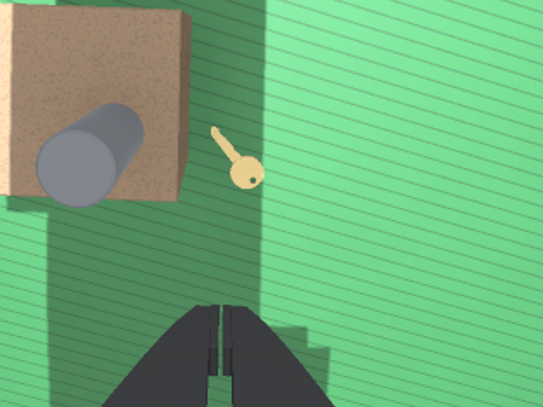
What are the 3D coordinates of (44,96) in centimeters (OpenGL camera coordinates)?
(-9.1, 4.3, -21.4)

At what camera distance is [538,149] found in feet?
1.108

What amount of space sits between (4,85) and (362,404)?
296 millimetres

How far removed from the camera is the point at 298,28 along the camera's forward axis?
304mm

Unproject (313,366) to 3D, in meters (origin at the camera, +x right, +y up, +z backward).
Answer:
(0.026, -0.105, -0.367)

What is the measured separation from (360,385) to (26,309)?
0.723ft

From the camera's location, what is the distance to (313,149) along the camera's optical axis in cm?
32.5

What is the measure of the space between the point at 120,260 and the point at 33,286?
0.058 meters

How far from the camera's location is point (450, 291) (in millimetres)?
360

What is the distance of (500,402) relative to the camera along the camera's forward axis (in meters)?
0.387

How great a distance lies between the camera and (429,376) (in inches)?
14.83

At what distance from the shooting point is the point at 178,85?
0.717 ft

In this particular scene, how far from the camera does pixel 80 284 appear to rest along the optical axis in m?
0.336
